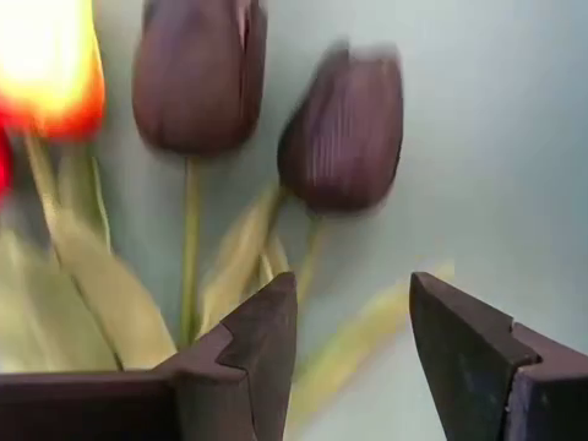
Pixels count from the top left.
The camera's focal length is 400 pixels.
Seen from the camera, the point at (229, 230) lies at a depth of twelve centimetres.
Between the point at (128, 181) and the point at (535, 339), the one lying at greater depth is the point at (128, 181).
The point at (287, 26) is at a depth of eleven centimetres.
